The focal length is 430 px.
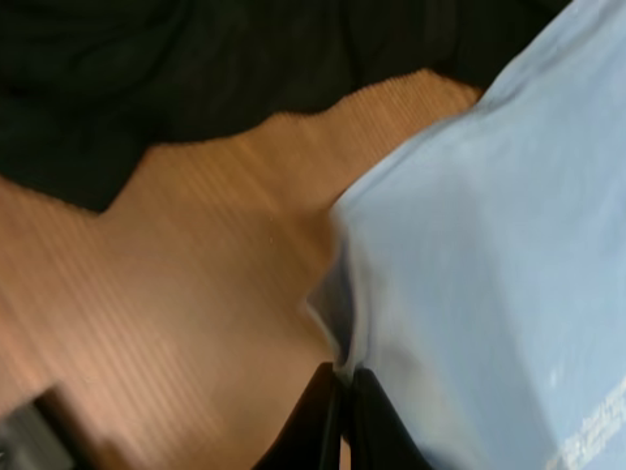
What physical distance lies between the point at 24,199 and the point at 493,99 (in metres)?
0.331

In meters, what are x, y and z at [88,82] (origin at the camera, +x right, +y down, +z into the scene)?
(-0.143, -0.098, 0.283)

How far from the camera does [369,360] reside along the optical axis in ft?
0.996

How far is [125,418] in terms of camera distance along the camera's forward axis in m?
0.298

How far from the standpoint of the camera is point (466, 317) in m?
0.298

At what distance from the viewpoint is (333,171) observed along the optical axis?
29.8 cm

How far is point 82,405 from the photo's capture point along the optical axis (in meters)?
0.298

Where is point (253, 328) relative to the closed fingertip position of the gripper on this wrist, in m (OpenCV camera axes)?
(-0.048, 0.031, 0.204)

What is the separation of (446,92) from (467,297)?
14.9cm

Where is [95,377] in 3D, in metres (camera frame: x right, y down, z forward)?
(-0.146, 0.096, 0.298)

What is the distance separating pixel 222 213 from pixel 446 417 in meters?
0.216

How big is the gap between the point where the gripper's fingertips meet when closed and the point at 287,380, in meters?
0.216

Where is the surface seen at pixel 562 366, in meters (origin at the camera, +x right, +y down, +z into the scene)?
(0.186, 0.098, 0.298)

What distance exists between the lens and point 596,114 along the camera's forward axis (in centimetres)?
29.8

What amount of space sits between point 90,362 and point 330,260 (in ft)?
0.576

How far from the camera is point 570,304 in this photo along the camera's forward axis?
0.298m

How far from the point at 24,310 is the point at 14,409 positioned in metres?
0.066

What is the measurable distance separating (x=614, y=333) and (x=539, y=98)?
18.5cm

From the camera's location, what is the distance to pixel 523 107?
0.966 feet

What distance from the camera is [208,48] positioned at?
278 millimetres

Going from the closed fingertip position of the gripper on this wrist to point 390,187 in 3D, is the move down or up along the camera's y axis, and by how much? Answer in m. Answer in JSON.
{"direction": "up", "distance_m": 0.068}

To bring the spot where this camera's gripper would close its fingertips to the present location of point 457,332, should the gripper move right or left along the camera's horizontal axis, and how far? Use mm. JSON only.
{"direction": "right", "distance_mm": 97}
